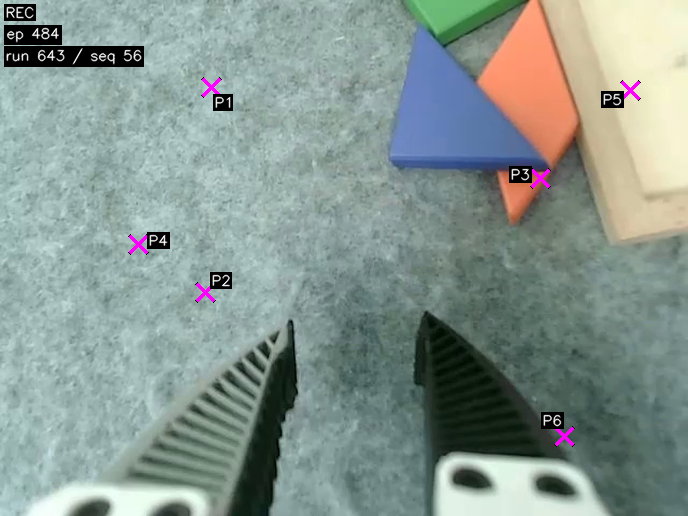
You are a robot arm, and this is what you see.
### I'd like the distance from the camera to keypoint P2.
I'd say 0.161 meters.

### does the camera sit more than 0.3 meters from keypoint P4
No.

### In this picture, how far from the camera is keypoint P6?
About 0.138 meters.

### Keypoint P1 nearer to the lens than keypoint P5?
No.

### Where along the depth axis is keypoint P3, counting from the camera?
Somewhere near 0.147 meters.

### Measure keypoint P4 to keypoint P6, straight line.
Somewhere around 0.145 meters.

